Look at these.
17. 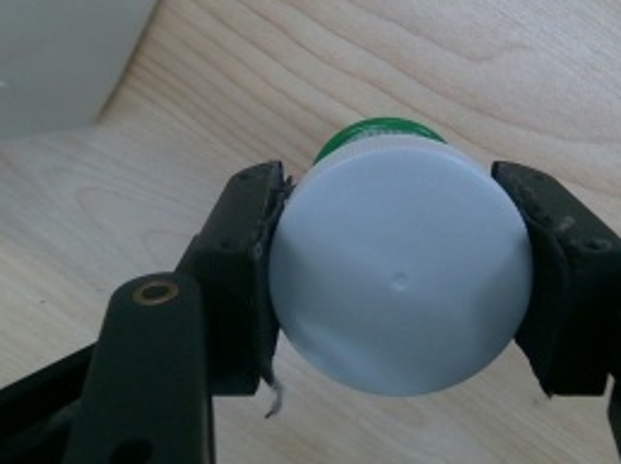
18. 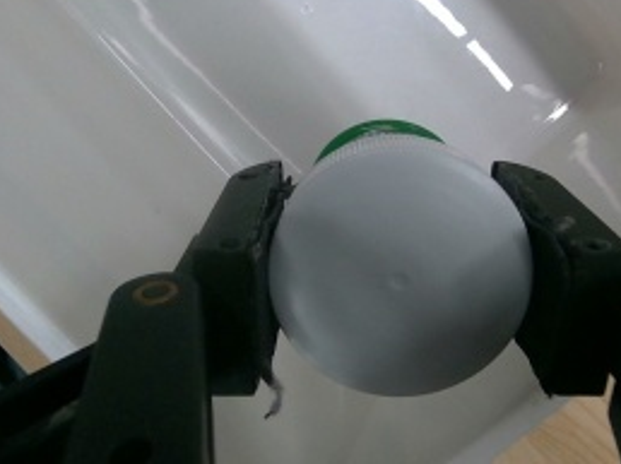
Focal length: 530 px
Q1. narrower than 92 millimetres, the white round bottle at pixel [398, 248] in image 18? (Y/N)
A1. Y

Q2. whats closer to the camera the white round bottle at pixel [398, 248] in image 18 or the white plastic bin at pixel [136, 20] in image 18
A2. the white round bottle

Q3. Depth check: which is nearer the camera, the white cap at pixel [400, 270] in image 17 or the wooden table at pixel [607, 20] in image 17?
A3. the white cap

